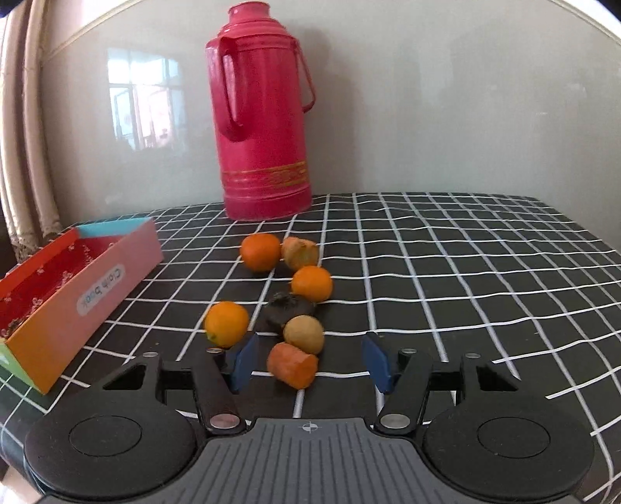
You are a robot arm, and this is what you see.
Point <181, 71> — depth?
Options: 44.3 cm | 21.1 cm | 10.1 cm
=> 44.3 cm
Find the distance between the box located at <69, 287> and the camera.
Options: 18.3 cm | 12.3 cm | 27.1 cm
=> 18.3 cm
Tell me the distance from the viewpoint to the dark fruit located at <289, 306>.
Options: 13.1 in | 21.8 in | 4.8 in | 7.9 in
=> 7.9 in
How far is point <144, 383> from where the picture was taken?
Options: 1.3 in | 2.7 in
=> 2.7 in
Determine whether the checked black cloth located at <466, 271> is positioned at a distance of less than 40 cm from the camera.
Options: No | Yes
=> Yes
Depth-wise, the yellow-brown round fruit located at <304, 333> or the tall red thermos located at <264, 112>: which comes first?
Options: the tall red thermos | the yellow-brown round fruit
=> the yellow-brown round fruit
